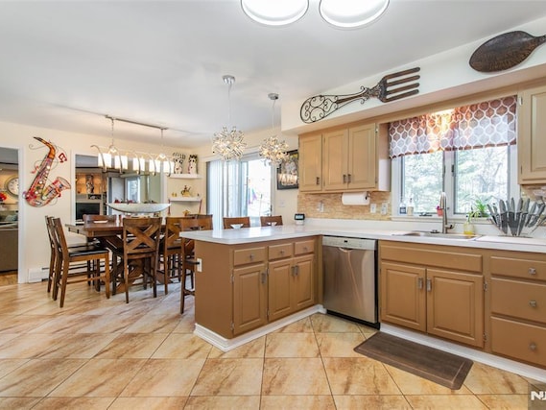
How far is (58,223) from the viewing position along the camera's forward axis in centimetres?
350

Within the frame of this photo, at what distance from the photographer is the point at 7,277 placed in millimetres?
4960

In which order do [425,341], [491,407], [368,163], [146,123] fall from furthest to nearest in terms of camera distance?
[146,123] → [368,163] → [425,341] → [491,407]

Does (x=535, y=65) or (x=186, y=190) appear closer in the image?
(x=535, y=65)

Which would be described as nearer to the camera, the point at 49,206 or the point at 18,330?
the point at 18,330

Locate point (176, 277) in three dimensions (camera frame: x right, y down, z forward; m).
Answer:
(-1.52, 1.14, 4.61)

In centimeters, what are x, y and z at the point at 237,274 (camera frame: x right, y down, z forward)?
(-28, 56, 235)

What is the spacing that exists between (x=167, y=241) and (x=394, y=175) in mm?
2925

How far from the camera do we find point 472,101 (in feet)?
8.06

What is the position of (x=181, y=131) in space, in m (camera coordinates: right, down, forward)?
(-1.53, -1.25, 4.93)

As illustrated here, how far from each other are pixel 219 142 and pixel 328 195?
160cm

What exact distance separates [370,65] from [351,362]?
252 centimetres

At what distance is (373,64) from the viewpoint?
2.60 metres

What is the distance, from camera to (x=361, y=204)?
130 inches

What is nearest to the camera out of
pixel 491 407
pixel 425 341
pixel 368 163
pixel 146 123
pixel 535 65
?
pixel 491 407

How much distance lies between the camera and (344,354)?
225cm

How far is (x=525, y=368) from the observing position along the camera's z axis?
75.7 inches

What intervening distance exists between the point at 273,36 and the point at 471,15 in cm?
136

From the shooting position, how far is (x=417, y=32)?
2.09 metres

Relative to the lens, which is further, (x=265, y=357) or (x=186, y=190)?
(x=186, y=190)

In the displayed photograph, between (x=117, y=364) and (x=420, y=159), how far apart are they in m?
3.34

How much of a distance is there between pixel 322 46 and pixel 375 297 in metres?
2.22

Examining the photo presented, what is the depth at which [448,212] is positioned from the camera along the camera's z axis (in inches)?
111
